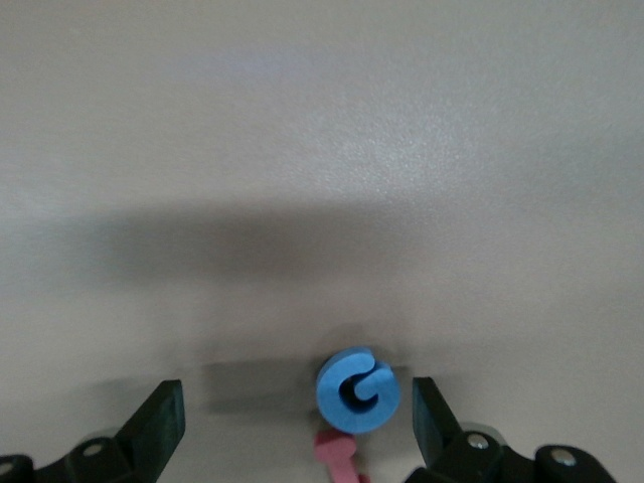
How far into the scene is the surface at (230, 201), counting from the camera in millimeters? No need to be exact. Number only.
148
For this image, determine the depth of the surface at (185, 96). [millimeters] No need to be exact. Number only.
144
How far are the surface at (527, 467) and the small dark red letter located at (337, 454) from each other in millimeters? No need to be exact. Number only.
78
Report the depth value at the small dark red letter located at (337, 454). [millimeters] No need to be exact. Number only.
156
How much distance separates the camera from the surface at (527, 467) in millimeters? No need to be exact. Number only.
100
